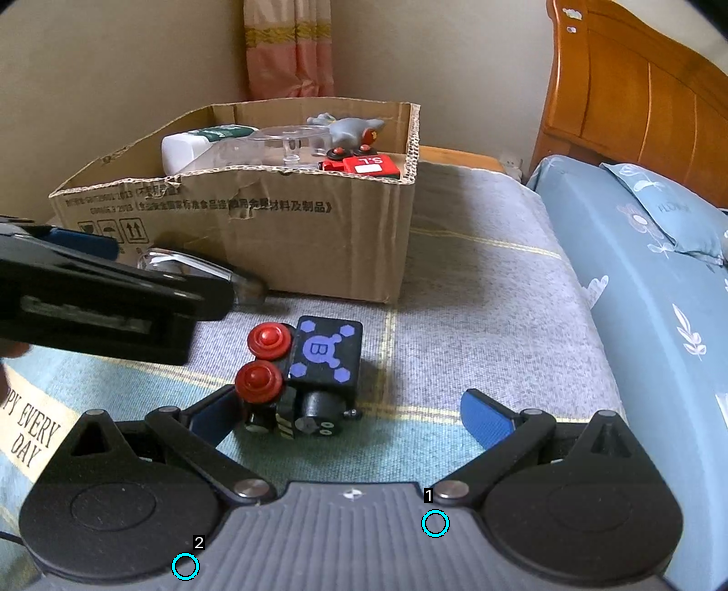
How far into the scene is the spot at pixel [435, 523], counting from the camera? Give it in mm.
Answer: 47 mm from the camera.
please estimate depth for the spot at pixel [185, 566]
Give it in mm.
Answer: 34 mm from the camera.
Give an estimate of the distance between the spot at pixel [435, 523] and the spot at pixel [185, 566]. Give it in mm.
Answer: They're about 40 mm apart.
